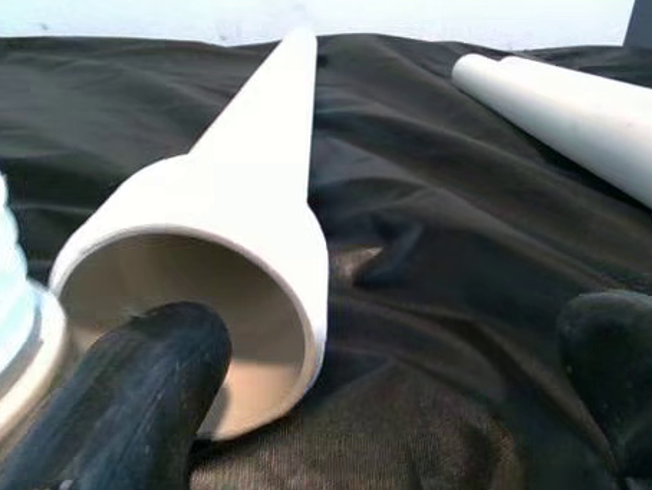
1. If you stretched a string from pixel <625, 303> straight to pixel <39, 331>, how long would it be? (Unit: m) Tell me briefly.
distance from pixel <625, 303> to pixel <39, 331> is roughly 0.091 m
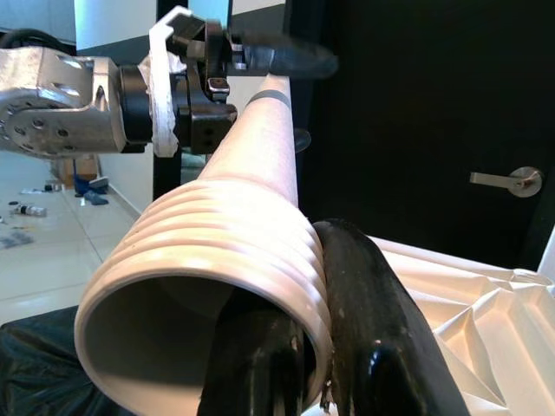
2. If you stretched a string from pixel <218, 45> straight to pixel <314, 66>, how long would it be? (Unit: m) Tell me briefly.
distance from pixel <218, 45> to pixel <314, 66> is roughly 0.054 m
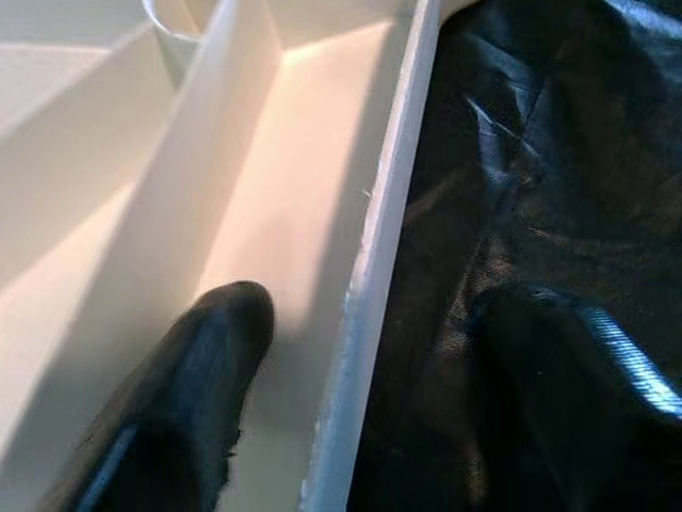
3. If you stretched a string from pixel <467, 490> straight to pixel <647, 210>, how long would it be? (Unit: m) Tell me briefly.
distance from pixel <467, 490> to pixel <647, 210> is roughly 0.082 m
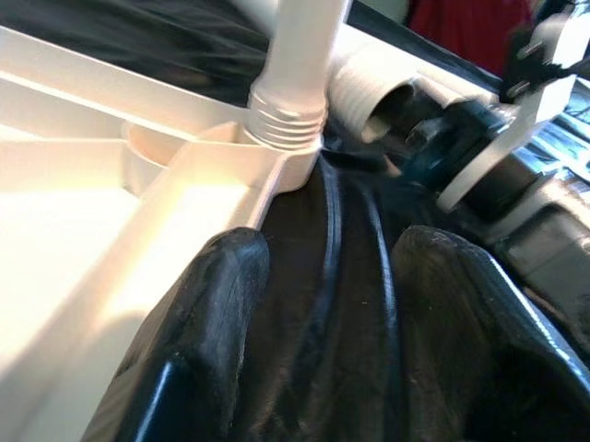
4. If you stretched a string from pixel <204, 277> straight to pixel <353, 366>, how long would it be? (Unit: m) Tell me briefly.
distance from pixel <204, 277> to pixel <353, 366> is roughly 0.099 m
